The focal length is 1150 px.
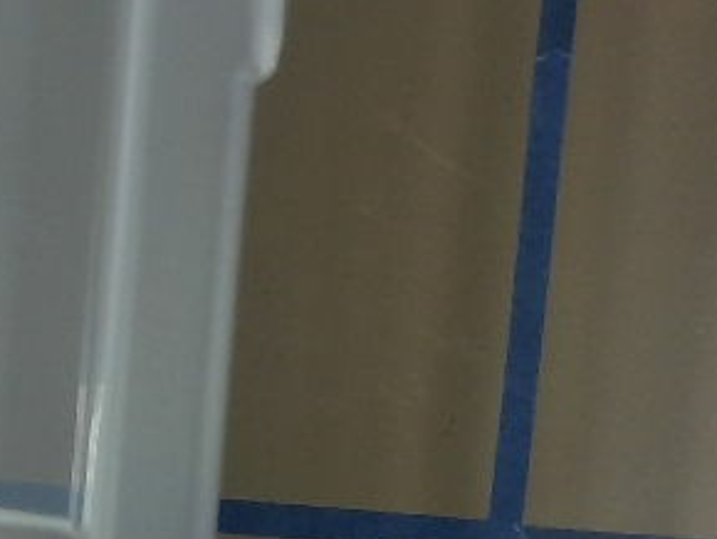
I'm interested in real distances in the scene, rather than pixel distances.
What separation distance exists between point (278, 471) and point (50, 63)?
0.419 ft

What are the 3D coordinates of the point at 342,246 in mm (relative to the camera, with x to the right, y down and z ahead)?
(-5, -6, 321)

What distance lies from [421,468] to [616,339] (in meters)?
0.07

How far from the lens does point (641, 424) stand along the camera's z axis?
0.33 meters

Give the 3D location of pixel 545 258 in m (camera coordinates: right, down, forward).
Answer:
(0.052, -0.003, 0.327)

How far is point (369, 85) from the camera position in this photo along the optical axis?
0.32 metres

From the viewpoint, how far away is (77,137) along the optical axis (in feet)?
1.03

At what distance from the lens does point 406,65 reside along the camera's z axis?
324 millimetres

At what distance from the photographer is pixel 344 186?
32.2 centimetres

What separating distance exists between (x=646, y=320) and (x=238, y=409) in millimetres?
118

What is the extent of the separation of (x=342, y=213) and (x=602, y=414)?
9.3 cm

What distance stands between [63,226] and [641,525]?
183mm

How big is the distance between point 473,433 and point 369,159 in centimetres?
8.2

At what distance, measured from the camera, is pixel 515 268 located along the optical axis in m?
0.33

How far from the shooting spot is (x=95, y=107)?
315mm

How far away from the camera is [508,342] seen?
32.5 cm

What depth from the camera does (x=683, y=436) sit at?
0.33 m

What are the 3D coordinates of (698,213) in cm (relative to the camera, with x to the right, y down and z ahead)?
(9.5, -1.5, 33.2)
